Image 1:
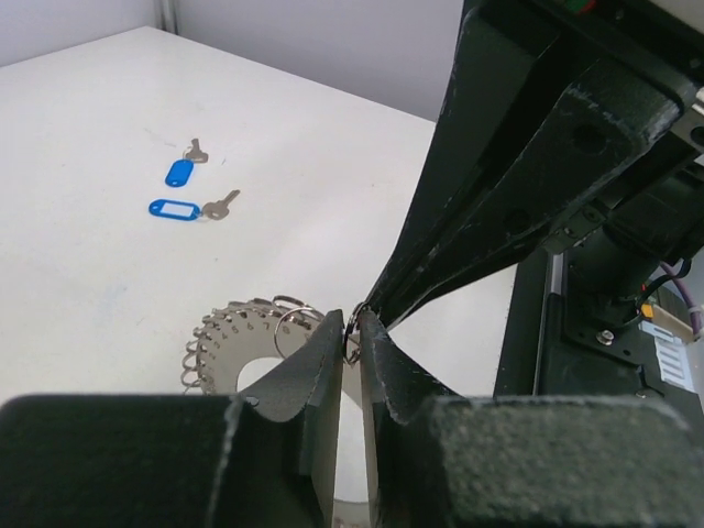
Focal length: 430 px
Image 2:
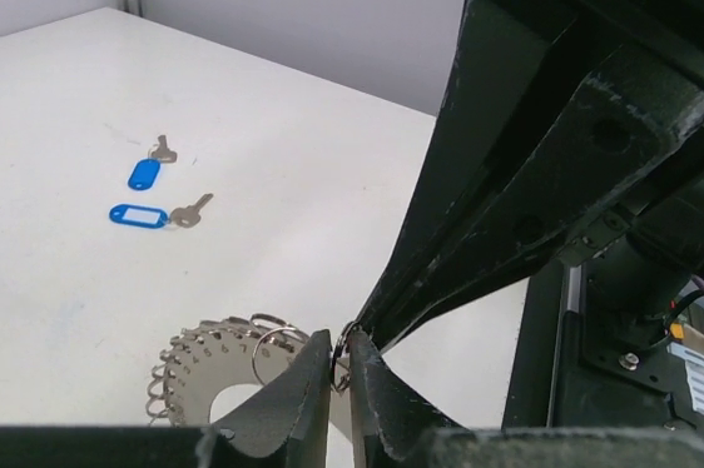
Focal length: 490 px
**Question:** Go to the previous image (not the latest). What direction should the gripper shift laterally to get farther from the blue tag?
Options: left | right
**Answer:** right

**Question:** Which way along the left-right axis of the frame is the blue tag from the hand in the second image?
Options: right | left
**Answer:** left

